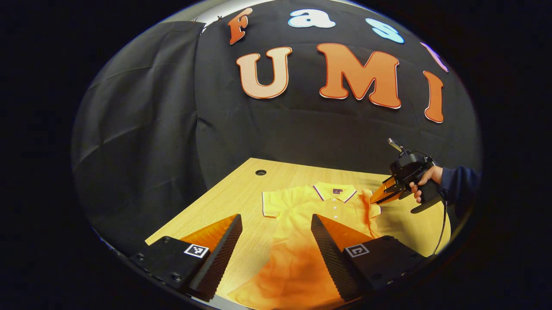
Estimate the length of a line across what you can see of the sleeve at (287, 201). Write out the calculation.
Real size ≈ 15.9 cm
Endpoints: (262, 205), (306, 199)
Size in the image = sqrt((306 - 262)^2 + (205 - 199)^2) = 44 px
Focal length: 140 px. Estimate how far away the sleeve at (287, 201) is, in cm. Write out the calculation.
Depth = focal length * real size / size in the image = 140 * 15.9 / 44 = 50.6 cm
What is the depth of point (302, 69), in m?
0.51
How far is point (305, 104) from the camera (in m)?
0.59
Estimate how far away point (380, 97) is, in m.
0.42
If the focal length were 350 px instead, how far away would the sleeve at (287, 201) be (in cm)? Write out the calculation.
Depth = focal length * real size / size in the image = 350 * 15.9 / 44 = 126.5 cm
